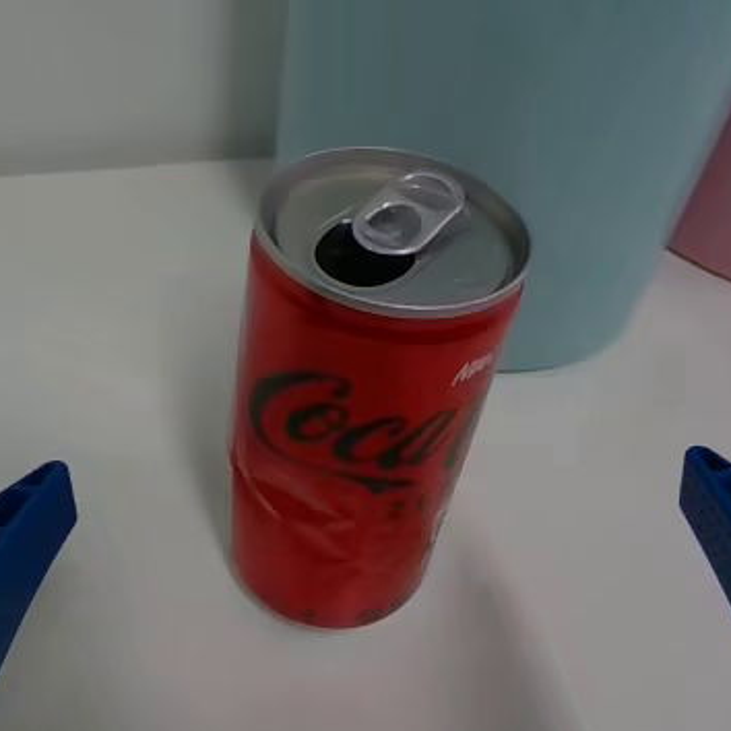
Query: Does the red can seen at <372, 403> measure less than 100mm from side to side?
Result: Yes.
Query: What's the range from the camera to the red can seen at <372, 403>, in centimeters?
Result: 14.4cm.
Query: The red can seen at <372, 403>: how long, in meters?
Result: 0.112m.
